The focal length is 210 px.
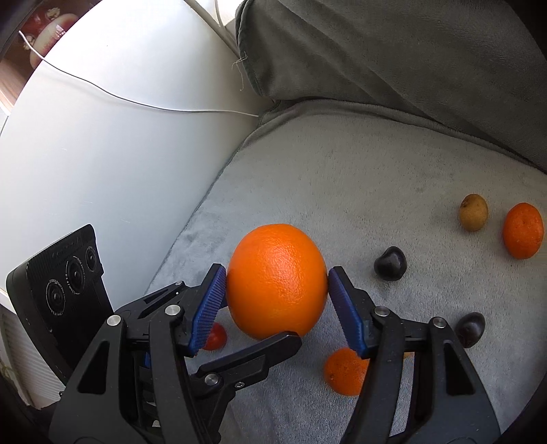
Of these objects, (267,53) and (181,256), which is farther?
(181,256)

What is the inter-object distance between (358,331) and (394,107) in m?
0.239

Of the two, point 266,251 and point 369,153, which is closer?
point 266,251

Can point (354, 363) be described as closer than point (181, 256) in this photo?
Yes

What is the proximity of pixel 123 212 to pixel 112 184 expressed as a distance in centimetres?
4.6

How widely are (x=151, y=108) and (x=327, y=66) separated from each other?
0.244 meters

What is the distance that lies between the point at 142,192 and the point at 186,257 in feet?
0.394

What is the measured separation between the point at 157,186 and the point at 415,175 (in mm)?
332

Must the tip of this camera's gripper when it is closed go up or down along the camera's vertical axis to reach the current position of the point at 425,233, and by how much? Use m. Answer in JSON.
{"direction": "up", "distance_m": 0.023}

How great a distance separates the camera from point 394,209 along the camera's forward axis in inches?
6.22

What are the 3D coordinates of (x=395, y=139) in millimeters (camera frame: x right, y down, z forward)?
(128, -81, 187)

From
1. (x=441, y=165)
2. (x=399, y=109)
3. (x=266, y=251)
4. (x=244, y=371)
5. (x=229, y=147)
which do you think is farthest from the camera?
(x=229, y=147)

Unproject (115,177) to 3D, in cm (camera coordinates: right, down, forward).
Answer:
(-22.8, -5.5, 23.6)

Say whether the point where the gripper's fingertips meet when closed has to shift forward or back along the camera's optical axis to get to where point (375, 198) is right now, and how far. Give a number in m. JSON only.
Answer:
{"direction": "forward", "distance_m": 0.043}

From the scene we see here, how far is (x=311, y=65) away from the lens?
21.0 cm

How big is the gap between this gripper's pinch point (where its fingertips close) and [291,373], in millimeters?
90

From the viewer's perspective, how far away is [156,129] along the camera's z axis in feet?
0.838

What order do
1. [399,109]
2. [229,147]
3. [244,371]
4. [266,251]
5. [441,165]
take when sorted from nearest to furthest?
[244,371] → [266,251] → [441,165] → [399,109] → [229,147]

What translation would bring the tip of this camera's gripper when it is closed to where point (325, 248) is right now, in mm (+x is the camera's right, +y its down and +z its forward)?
(43, -8, 48)

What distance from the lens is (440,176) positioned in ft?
0.469

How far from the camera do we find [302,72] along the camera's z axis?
0.744 ft

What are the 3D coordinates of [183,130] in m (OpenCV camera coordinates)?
(-0.140, -0.131, 0.283)

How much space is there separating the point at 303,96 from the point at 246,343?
0.314 meters

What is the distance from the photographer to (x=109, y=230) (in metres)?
0.247

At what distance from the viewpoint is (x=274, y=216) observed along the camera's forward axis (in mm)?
228

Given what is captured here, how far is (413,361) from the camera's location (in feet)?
0.308

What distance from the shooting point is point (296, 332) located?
0.309ft
